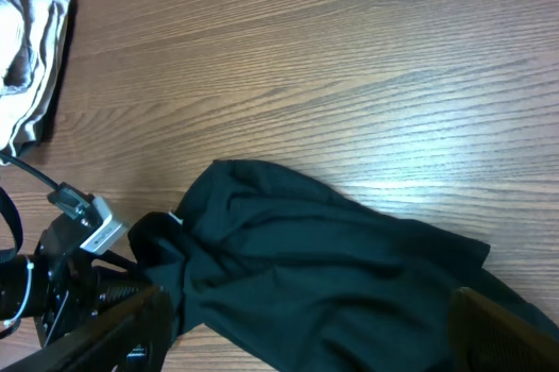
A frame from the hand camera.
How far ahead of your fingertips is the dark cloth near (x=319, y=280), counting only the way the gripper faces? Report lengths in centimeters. 22.8 centimeters
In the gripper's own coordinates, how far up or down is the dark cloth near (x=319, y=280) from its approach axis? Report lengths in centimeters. down 18.8 centimeters
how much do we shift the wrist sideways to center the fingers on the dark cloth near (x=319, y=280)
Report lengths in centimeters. right 1.1 centimeters
